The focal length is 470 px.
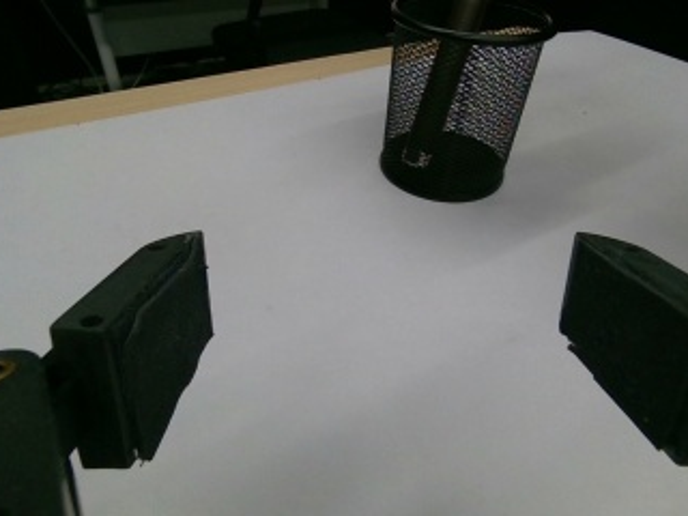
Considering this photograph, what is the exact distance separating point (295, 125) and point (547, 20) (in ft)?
0.602

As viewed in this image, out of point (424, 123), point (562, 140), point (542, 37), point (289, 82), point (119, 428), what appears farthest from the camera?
point (289, 82)

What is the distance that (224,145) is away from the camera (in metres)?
0.330

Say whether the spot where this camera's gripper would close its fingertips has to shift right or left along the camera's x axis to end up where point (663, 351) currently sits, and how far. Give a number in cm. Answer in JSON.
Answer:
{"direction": "right", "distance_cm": 4.0}

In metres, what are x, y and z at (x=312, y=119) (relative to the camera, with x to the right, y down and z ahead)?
(-0.024, -0.108, 0.365)

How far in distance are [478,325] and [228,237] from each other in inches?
5.44

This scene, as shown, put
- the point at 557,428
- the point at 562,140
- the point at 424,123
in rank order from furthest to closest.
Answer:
the point at 562,140, the point at 424,123, the point at 557,428

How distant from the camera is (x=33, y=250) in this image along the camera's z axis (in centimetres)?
24.2

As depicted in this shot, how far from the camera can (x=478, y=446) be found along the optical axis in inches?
6.81

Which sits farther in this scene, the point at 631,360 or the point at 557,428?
the point at 557,428

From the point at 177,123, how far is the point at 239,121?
0.149 feet

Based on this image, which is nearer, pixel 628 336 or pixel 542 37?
pixel 628 336

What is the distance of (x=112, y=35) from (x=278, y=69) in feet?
4.220

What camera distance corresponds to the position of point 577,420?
7.17 inches

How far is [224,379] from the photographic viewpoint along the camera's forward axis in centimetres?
19.0

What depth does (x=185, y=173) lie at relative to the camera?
11.88 inches

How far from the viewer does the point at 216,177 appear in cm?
29.9

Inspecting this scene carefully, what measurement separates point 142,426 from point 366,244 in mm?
191

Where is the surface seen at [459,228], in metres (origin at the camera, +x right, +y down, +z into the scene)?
(0.067, -0.017, 0.269)

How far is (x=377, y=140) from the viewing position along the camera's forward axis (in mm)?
343

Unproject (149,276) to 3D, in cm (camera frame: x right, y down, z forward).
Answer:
(-3.4, 0.3, 8.2)

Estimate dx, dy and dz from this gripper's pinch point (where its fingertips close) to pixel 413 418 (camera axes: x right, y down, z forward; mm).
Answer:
(14, 60, 70)

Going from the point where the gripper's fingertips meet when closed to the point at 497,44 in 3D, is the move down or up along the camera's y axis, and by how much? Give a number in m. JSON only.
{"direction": "up", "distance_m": 0.106}

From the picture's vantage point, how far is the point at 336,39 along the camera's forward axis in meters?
1.151

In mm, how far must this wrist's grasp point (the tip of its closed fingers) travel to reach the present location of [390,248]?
145

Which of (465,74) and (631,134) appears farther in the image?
(631,134)

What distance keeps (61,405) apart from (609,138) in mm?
403
